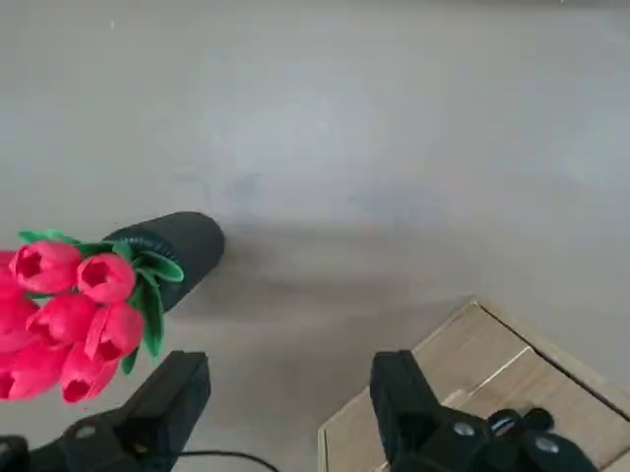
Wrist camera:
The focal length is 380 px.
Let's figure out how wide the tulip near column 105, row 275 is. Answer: 3.4 cm
